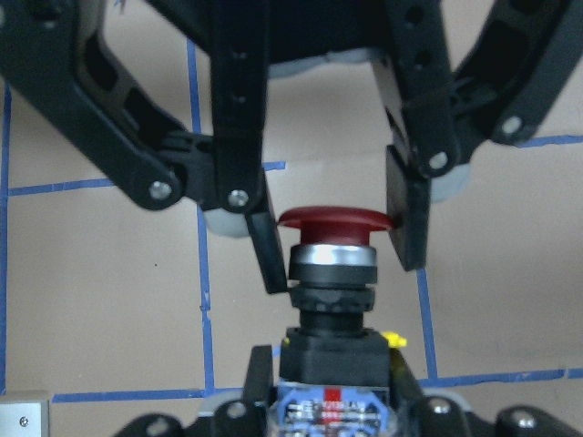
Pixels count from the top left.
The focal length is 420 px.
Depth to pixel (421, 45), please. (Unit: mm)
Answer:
That's 94mm.
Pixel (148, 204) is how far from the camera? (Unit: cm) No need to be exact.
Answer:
It's 11cm away.
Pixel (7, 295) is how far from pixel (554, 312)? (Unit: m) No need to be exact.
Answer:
0.62m or so.
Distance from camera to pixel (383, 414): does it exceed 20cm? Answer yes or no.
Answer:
no
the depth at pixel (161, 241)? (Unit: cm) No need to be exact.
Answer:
Approximately 49cm.
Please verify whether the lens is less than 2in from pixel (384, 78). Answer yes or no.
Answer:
no
